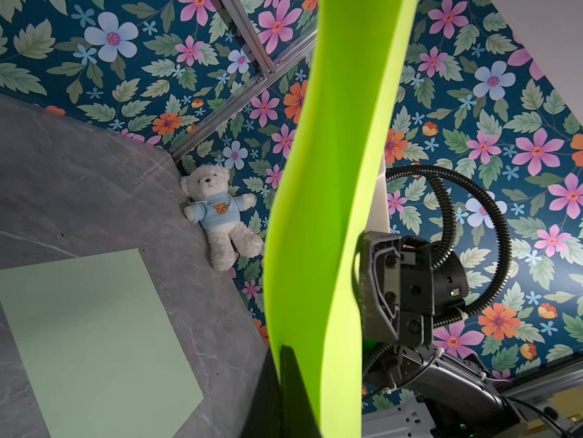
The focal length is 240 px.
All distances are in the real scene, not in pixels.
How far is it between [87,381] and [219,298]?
34.5 centimetres

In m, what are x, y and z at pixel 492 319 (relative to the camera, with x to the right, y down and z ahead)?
(0.518, 0.244, 0.646)

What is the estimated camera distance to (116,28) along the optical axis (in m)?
0.432

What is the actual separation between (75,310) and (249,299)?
523 millimetres

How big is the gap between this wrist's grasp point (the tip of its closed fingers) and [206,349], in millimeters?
516

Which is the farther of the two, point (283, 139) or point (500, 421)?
point (283, 139)

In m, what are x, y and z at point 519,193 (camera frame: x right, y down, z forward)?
(0.559, -0.059, 0.619)

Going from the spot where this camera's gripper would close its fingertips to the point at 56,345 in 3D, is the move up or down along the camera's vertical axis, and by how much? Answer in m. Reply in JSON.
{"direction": "down", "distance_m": 0.103}

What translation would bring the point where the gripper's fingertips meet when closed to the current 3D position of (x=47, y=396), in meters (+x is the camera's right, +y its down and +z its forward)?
(-0.285, 0.145, 0.182)

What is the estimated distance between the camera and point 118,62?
0.484 metres

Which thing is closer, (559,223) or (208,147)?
(559,223)

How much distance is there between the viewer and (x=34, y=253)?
33.3 centimetres

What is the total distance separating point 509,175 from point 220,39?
30.04 inches

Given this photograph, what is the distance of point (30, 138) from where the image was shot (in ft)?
1.330

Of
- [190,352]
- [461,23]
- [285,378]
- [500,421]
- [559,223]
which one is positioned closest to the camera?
[285,378]

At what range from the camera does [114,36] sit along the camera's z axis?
441 millimetres

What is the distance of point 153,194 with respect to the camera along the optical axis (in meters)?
0.615

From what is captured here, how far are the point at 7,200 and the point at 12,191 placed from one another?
1.7 centimetres

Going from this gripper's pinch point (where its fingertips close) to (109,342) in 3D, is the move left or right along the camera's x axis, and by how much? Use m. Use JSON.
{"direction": "left", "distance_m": 0.275}

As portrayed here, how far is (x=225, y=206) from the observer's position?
2.394 ft

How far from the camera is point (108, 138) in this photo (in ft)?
1.870

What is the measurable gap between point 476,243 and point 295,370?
736 millimetres

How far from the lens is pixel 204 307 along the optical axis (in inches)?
22.94

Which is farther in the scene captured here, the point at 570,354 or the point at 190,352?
the point at 570,354

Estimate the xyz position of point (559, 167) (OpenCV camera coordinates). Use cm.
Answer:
(63.1, -11.4, 59.8)

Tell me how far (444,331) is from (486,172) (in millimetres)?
403

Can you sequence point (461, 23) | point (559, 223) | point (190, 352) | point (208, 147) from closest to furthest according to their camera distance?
point (190, 352)
point (559, 223)
point (461, 23)
point (208, 147)
